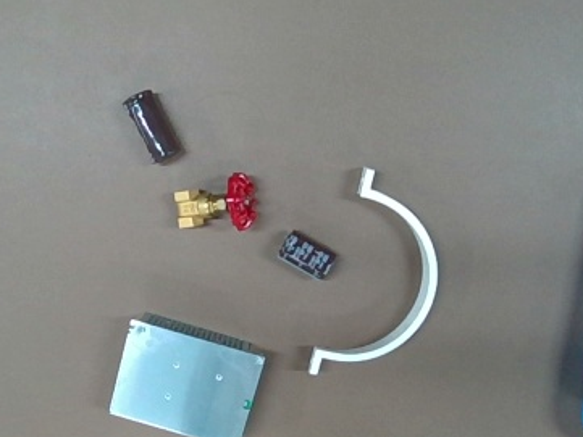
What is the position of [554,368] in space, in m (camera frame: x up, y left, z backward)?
(-0.145, -0.250, -0.620)

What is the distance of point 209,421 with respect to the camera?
0.573 metres

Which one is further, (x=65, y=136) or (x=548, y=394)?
(x=548, y=394)

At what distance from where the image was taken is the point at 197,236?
596mm

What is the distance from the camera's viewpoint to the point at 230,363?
0.569 m

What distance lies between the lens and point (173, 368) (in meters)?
0.568

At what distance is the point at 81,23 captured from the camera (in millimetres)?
575

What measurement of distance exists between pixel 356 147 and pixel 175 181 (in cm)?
17.0

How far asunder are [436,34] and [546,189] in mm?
172

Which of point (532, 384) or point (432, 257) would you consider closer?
point (432, 257)

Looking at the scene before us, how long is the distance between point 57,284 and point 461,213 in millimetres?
392

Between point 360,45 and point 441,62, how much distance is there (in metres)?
0.073

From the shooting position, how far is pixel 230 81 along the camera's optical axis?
585 mm

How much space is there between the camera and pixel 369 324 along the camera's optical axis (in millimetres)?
610

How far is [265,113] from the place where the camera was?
0.589 m

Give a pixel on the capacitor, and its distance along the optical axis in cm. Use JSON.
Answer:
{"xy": [152, 124], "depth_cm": 56.1}

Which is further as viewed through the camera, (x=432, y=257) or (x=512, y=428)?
(x=512, y=428)

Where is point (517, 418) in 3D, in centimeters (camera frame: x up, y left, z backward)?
(-19.7, -22.0, -62.4)
